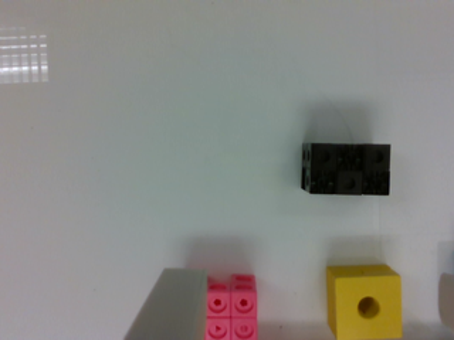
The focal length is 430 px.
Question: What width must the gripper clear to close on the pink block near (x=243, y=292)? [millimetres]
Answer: 18 millimetres

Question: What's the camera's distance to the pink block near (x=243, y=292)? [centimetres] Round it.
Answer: 32 centimetres

